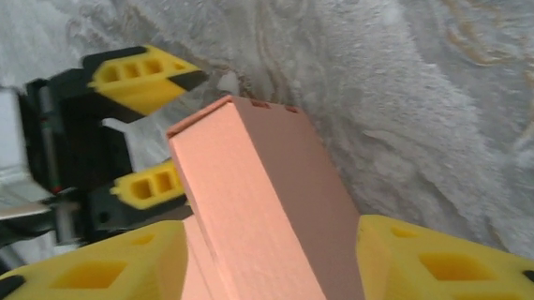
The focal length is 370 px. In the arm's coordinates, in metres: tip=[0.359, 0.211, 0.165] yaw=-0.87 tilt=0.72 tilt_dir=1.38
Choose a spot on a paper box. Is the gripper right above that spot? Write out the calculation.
Paper box: pixel (266, 227)
Spot straight below the gripper: (389, 172)
Offset right in the picture ≈ -0.029 m
Offset up in the picture ≈ -0.012 m
Picture right, in the arm's axes = (cos(yaw), sin(yaw)) = (cos(-0.87), sin(-0.87)) = (0.645, -0.764)
Picture up, in the arm's axes = (-sin(yaw), cos(yaw)) = (0.764, 0.645)
Move = offset right × picture right + offset up × picture up = -0.029 × (0.645, -0.764) + (-0.012) × (0.764, 0.645) = (-0.028, 0.014) m
Target = tip + move = (0.359, 0.211) + (-0.028, 0.014) = (0.331, 0.225) m
Distance to move = √((-0.028)² + 0.014²) = 0.031 m
Lined up (within 0.02 m)? 0.031 ≥ 0.02, so no
